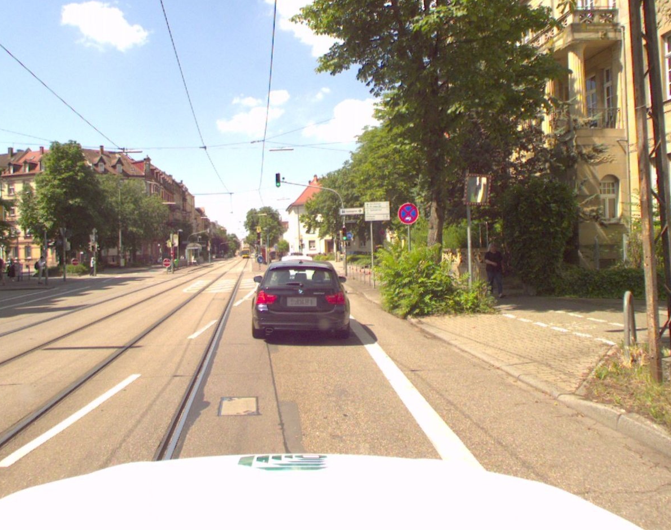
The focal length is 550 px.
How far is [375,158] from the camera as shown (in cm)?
4235

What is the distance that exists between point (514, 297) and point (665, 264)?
10.7 meters

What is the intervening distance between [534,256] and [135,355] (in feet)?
38.7

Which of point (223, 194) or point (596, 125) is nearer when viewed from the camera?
point (596, 125)

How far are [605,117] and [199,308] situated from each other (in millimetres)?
17962

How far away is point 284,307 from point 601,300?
9.32 metres

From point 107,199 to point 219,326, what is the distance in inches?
2077

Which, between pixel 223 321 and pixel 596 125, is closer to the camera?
pixel 223 321

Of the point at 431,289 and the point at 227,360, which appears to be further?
the point at 431,289

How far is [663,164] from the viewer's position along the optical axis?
5.91 m

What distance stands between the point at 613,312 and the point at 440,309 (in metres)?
3.51

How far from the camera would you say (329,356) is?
8318 millimetres

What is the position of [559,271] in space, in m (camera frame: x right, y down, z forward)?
(7.50, 0.18, 19.77)

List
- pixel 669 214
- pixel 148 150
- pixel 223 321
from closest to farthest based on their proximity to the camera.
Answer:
pixel 669 214, pixel 223 321, pixel 148 150

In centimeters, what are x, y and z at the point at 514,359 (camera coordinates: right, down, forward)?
(246, 130, 811)

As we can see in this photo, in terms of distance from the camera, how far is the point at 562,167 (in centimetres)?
2235

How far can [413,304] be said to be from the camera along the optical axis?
1359 centimetres

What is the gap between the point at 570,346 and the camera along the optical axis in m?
8.87

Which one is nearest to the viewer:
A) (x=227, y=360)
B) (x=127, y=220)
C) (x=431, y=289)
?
(x=227, y=360)

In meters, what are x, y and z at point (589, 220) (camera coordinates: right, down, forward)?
(8.43, -1.50, 19.59)

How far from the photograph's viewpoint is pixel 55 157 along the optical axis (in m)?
52.4

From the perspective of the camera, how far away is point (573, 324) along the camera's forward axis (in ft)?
35.8

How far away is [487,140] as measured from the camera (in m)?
18.6
